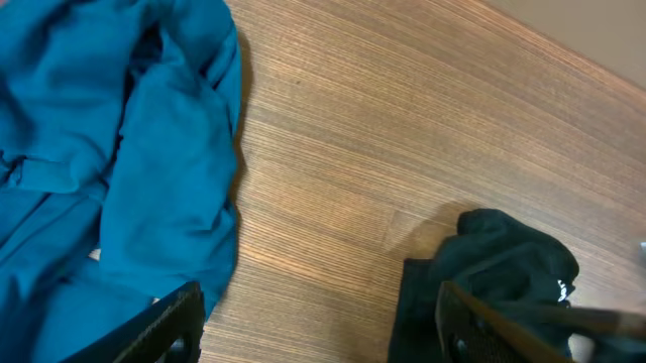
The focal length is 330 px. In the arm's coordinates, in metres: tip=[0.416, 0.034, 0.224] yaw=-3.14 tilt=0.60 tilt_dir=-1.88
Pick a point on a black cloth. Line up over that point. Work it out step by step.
Black cloth: pixel (508, 262)
Where the gripper would land: (273, 240)
Offset right in the image ≈ 0.229 m
Offset up in the image ≈ -0.019 m
Image right, in the arm's axes = (cos(yaw), sin(yaw)) = (cos(-3.14), sin(-3.14)) = (-1.000, -0.002)
Image up, in the arm's axes = (-sin(yaw), cos(yaw)) = (0.002, -1.000)
Move = offset right * image right + offset up * image up = 0.229 * (-1.000, -0.002) + (-0.019) * (0.002, -1.000) = (-0.229, 0.019) m
New position = tip + move = (0.416, 0.034) + (-0.229, 0.019) = (0.187, 0.053) m
Distance to move = sqrt((-0.229)^2 + 0.019^2) = 0.230 m
Already lined up (within 0.02 m)? 0.230 >= 0.02, so no
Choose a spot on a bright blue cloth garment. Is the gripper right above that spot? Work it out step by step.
Bright blue cloth garment: pixel (119, 67)
Where the gripper would land: (273, 240)
Offset right in the image ≈ -0.121 m
Offset up in the image ≈ 0.131 m
Image right, in the arm's axes = (cos(yaw), sin(yaw)) = (cos(-3.14), sin(-3.14)) = (-1.000, -0.002)
Image up, in the arm's axes = (-sin(yaw), cos(yaw)) = (0.002, -1.000)
Move = offset right * image right + offset up * image up = -0.121 * (-1.000, -0.002) + 0.131 * (0.002, -1.000) = (0.121, -0.131) m
New position = tip + move = (0.416, 0.034) + (0.121, -0.131) = (0.537, -0.097) m
Distance to move = sqrt(0.121^2 + (-0.131)^2) = 0.178 m
Lined up (within 0.02 m)? 0.178 >= 0.02, so no
